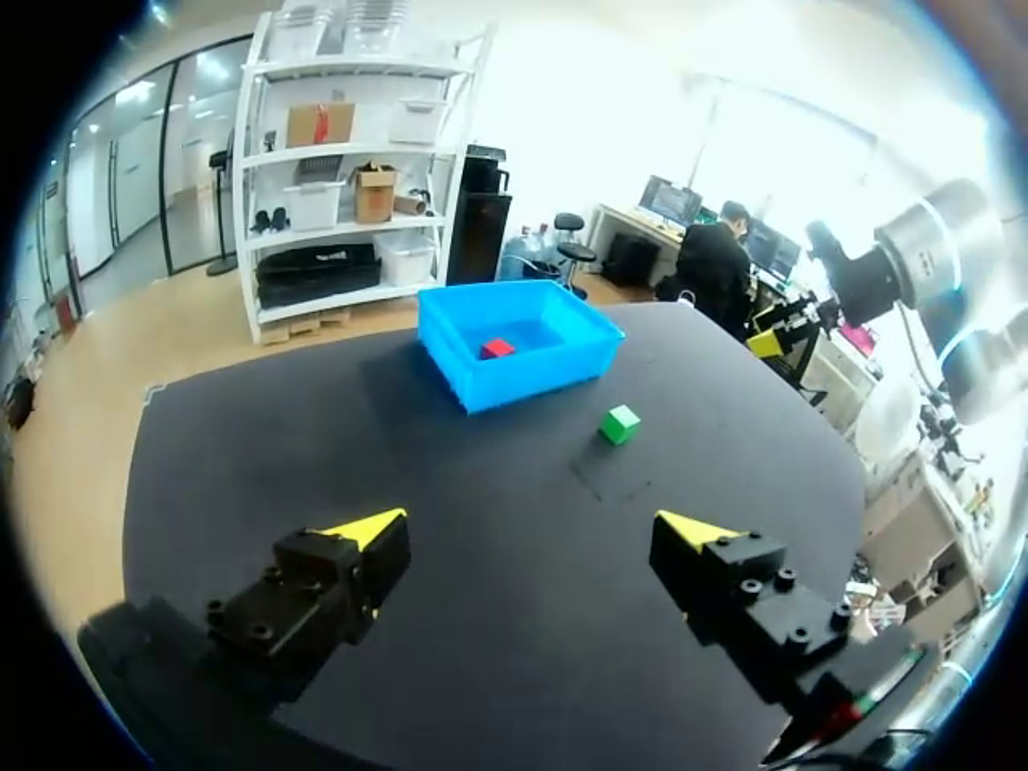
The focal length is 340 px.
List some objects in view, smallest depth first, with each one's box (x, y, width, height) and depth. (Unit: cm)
- green cube: [601, 405, 40, 40]; 36.5 cm
- red cube: [480, 339, 36, 21]; 40.6 cm
- blue plastic bin: [418, 281, 207, 132]; 51.7 cm
- white metal shelf: [243, 141, 215, 28]; 91.0 cm
- white plastic bin: [284, 182, 60, 49]; 109.7 cm
- white plastic bin: [389, 100, 58, 45]; 111.6 cm
- brown cardboard box: [353, 164, 44, 59]; 119.3 cm
- wooden pallet: [260, 308, 90, 37]; 137.9 cm
- white metal shelf: [246, 215, 199, 36]; 142.4 cm
- white plastic bin: [373, 231, 62, 55]; 165.5 cm
- white metal shelf: [257, 281, 182, 43]; 167.5 cm
- computer monitor: [745, 218, 55, 63]; 204.6 cm
- black stool: [554, 212, 44, 87]; 228.4 cm
- computer monitor: [639, 177, 63, 49]; 235.5 cm
- white desk: [586, 204, 98, 82]; 269.5 cm

